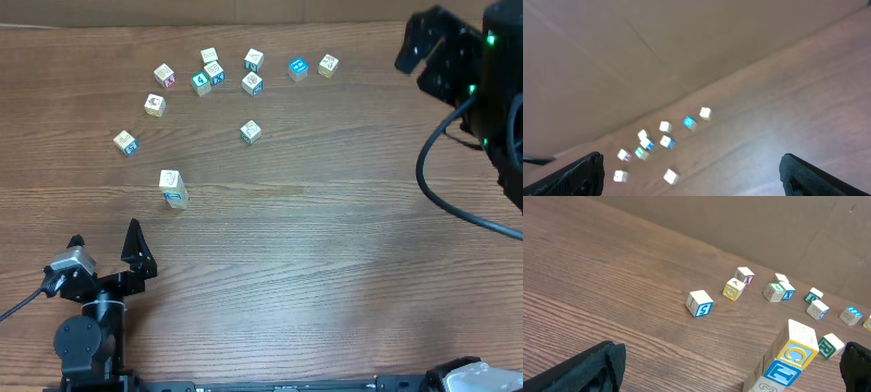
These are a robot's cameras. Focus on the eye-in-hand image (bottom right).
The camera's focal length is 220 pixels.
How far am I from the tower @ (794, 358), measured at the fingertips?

roughly 13.7 centimeters

